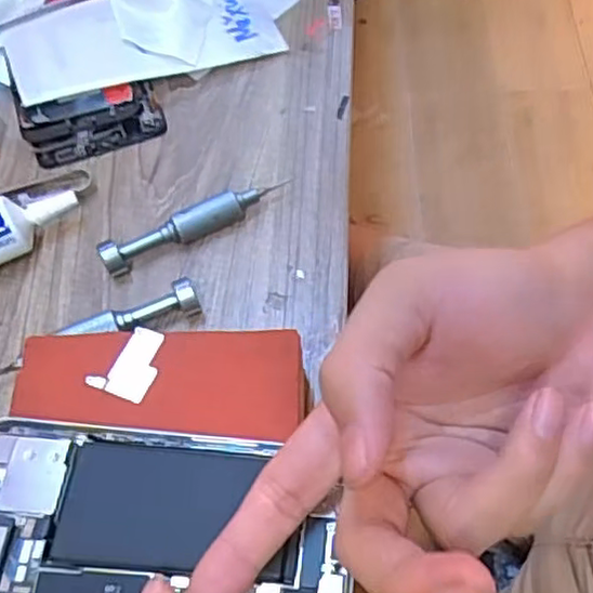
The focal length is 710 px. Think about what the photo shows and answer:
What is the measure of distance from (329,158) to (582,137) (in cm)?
110.4

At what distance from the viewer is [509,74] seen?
1411 mm

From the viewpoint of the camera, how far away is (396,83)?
1.39 meters

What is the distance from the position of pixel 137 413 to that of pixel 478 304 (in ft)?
0.47

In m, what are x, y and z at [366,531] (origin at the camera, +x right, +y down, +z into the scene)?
(0.022, 0.073, 0.217)

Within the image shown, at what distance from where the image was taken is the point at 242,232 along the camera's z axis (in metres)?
0.38

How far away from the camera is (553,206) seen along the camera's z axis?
4.081 ft

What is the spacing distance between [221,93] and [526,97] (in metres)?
1.13

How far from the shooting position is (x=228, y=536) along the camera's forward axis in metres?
0.24

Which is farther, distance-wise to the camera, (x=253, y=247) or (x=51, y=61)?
(x=51, y=61)

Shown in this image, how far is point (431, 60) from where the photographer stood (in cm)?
143.0

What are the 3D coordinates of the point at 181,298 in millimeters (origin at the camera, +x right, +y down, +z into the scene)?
(-53, 1, 342)

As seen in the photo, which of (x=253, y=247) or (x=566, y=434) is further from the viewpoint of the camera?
(x=253, y=247)

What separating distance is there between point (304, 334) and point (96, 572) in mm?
139

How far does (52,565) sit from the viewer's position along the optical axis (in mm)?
259

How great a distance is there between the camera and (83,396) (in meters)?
0.29

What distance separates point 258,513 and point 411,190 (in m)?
1.09

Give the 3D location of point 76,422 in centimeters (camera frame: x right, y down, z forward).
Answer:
(-8.3, 4.8, 28.2)

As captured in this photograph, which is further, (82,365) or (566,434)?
(82,365)

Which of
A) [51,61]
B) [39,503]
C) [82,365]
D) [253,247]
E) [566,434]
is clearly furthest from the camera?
[51,61]

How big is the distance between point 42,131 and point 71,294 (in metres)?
0.10

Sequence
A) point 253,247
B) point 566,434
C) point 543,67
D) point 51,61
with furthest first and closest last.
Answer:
point 543,67 → point 51,61 → point 253,247 → point 566,434

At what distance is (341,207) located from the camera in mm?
380
